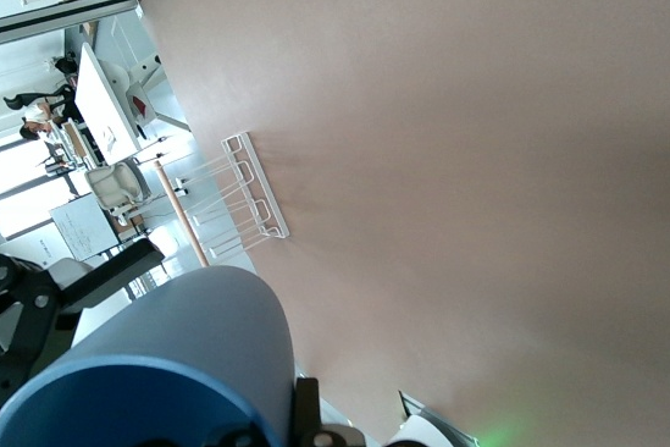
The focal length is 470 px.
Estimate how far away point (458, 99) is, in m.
0.447
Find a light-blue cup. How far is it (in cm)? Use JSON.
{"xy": [194, 360], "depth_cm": 11.5}
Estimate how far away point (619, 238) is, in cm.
37.6
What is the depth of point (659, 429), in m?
0.431
